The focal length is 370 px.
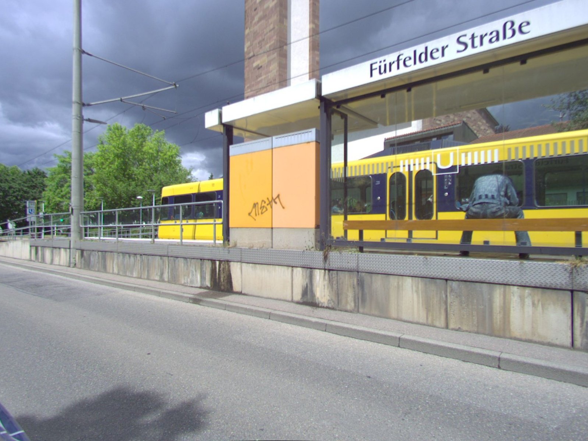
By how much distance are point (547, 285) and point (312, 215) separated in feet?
10.1

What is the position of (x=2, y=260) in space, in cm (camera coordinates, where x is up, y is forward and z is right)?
(-168, 1531, -1262)

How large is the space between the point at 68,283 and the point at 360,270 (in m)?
7.93

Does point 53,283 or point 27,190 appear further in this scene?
point 27,190

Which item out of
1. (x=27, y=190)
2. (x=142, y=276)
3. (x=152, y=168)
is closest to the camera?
(x=142, y=276)

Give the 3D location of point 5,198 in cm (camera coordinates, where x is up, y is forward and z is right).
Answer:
(358, 5945, -4845)

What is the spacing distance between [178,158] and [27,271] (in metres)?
33.2

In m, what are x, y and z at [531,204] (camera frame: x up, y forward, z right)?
(0.36, 8.74, 5.48)

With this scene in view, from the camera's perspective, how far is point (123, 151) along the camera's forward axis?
3731cm

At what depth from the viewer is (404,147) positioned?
435 inches

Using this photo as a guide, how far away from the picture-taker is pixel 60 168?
40877mm

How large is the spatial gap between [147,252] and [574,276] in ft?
26.4

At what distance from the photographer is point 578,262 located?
3773 millimetres

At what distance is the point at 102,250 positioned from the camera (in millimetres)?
10112

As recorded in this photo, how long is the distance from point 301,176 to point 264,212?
0.96m

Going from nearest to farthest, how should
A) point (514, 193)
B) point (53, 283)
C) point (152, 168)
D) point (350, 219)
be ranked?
point (514, 193)
point (350, 219)
point (53, 283)
point (152, 168)

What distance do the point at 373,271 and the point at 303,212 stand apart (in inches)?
59.8

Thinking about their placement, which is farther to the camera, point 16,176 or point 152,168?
point 16,176

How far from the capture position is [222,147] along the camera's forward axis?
7085 mm

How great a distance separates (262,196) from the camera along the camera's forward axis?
646 cm

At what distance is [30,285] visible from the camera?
9.08m

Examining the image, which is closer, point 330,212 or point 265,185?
point 330,212

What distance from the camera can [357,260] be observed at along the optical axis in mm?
5259
